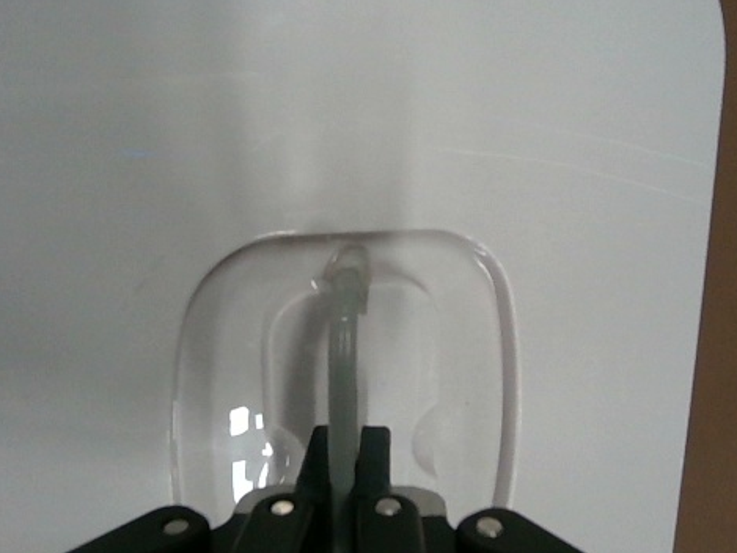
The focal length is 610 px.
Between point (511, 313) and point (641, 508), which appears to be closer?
point (511, 313)

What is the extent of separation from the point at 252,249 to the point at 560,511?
5.92 inches

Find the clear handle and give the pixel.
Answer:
[346, 343]

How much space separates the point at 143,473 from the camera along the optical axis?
183 mm

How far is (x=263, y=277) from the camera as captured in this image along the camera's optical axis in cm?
18.2

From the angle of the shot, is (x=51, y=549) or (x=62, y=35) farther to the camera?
(x=51, y=549)

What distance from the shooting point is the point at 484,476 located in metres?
0.215

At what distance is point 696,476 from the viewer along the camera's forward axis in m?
0.414

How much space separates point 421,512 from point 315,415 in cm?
6.5

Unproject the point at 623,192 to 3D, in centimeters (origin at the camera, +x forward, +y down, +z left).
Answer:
(19.9, -2.8, -8.5)

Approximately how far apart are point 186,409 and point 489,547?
0.357 ft

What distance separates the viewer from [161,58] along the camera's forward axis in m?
0.156

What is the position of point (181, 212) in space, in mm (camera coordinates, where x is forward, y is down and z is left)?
(171, -18, 52)

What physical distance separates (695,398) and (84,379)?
377 millimetres

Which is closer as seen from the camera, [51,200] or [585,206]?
[51,200]

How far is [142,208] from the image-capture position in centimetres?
16.6

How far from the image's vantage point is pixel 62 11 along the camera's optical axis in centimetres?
14.5

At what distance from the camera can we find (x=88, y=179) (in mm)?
159
